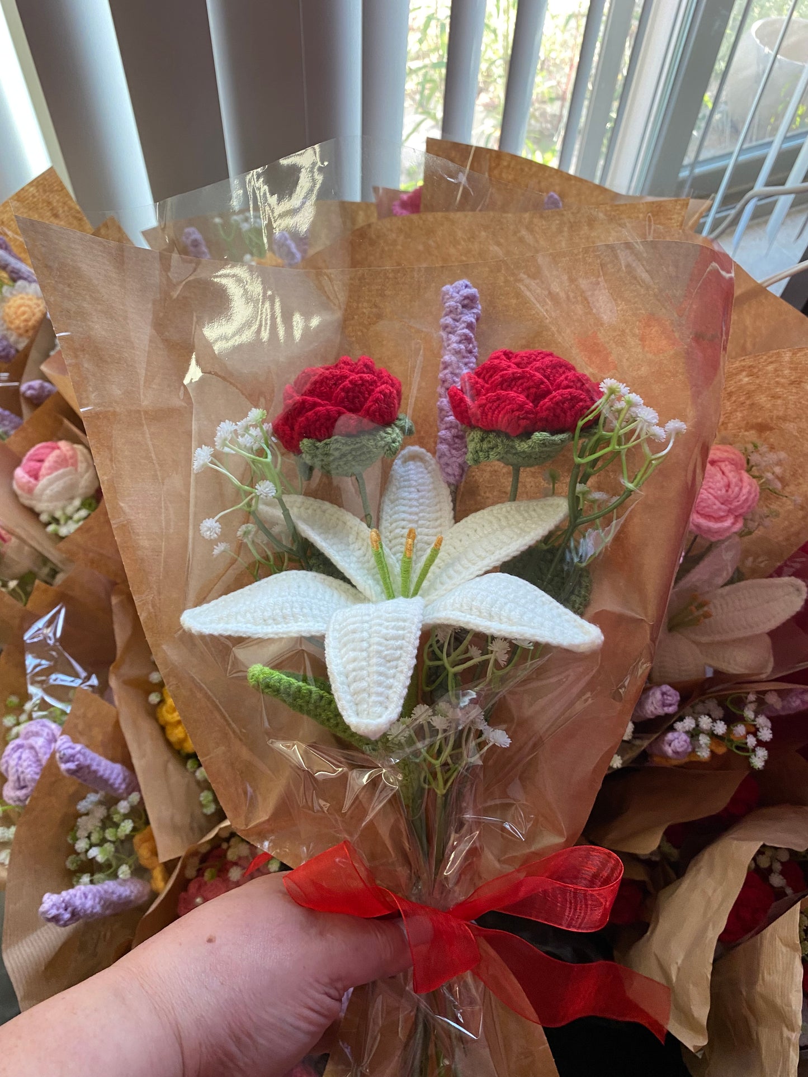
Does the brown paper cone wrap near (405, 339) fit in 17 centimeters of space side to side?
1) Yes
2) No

2

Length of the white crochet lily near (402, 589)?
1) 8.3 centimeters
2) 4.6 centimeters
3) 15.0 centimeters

3

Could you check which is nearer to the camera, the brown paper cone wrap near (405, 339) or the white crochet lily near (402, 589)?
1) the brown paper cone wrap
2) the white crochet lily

2

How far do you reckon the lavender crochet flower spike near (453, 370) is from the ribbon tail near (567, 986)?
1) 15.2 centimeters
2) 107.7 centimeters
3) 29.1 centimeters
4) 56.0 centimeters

3

